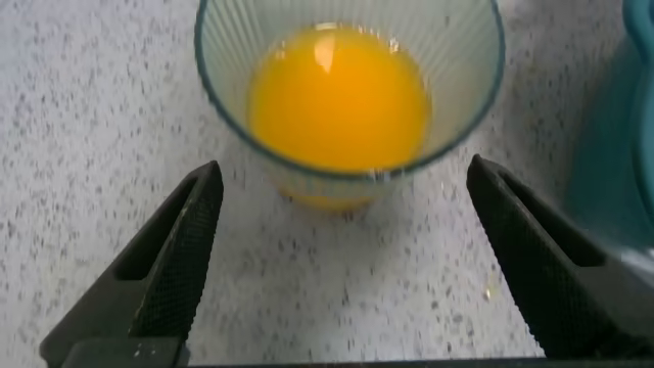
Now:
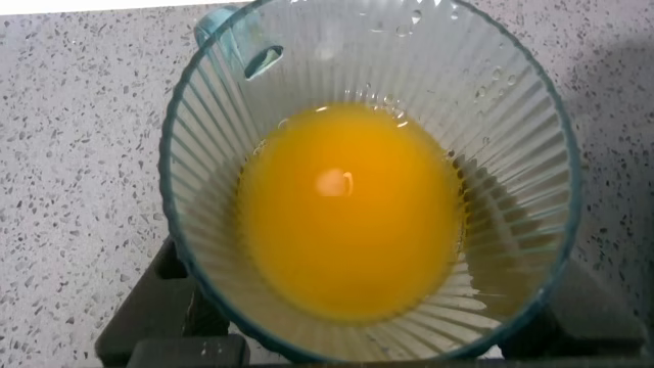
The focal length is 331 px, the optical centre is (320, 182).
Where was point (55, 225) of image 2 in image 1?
[77, 114]
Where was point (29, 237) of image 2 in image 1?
[55, 124]
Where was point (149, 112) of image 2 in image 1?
[152, 19]
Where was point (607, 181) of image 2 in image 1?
[550, 81]
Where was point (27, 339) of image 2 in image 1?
[64, 202]
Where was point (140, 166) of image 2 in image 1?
[147, 65]
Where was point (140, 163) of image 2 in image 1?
[146, 63]
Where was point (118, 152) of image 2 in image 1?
[126, 54]
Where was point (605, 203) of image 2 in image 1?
[546, 99]
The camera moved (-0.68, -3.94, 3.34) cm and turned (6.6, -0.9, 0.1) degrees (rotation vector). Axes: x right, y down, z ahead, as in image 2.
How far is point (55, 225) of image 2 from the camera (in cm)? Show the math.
In image 1: (77, 114)
Lens distortion: small
With the camera's turn undone = (77, 114) rotated by (-6.6, 0.9, -0.1) degrees = (89, 154)
Parallax in y = 154 − 225 = -71 px
Pixels from centre = 154 − 182 = -28 px
Depth = (focal length × move down − pixels from centre × move ahead) ÷ parallax = (331 × (-3.94) − (-28) × 3.34) ÷ (-71) = (-1304.14 − (-93.52)) ÷ (-71) = -1210.62 ÷ (-71) = 17.1 cm
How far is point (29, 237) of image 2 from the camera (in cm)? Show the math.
In image 1: (55, 124)
Lens distortion: small
With the camera's turn undone = (55, 124) rotated by (-6.6, 0.9, -0.1) degrees = (67, 164)
Parallax in y = 164 − 237 = -73 px
Pixels from centre = 164 − 182 = -18 px
Depth = (focal length × move down − pixels from centre × move ahead) ÷ parallax = (331 × (-3.94) − (-18) × 3.34) ÷ (-73) = (-1304.14 − (-60.12)) ÷ (-73) = -1244.02 ÷ (-73) = 17.0 cm
